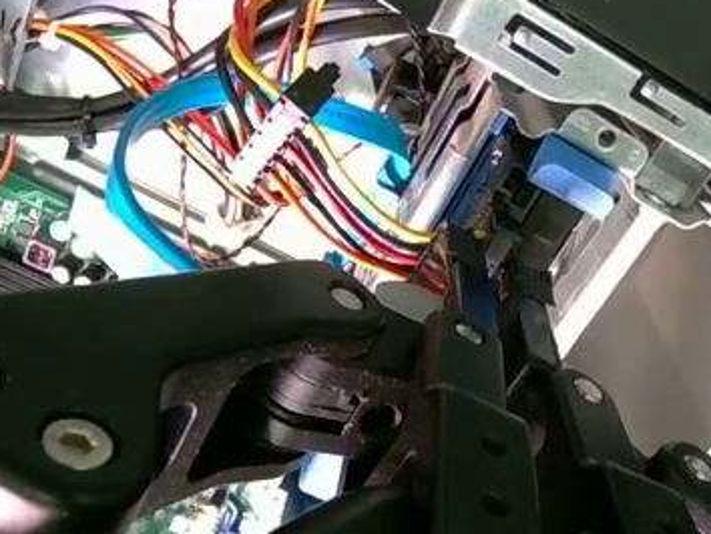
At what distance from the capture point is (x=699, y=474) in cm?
11.0

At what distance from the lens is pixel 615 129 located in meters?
0.14

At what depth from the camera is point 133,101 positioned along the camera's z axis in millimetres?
258

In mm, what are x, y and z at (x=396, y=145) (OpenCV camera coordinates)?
(11, -31, 209)

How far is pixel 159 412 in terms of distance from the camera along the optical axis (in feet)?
0.25

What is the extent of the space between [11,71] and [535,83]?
182 mm

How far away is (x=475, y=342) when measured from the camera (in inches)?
4.66

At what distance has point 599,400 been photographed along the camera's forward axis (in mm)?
119

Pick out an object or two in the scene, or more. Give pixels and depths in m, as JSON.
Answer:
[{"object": "thin blue-framed disk", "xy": [569, 193], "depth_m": 0.151}]

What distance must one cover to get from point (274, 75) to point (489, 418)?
0.529ft

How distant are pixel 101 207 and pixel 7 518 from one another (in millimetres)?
272

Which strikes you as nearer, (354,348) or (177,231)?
(354,348)

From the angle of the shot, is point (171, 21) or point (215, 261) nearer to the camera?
point (171, 21)

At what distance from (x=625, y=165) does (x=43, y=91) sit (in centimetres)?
24.1

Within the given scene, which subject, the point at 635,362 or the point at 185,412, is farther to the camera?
the point at 635,362

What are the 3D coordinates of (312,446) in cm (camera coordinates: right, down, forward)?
(-0.6, 2.6, 11.3)

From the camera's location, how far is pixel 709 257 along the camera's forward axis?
0.24 m

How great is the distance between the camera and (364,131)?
0.675ft
